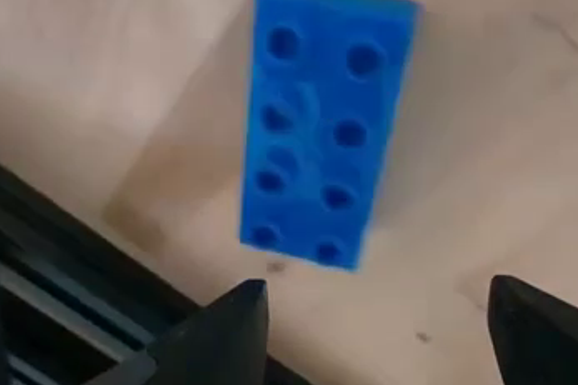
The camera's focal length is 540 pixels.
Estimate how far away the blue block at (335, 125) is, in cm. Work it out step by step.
Physical span ≈ 3.1 cm
Edges: (249, 108), (391, 137)
Apparent span = √((391 - 249)² + (137 - 108)²) = 145 px
Depth = focal length · physical span / apparent span = 540 · 3.1 / 145 = 11.5 cm
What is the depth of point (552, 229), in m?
0.15
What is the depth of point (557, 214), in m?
0.14
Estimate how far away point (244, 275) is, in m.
0.18
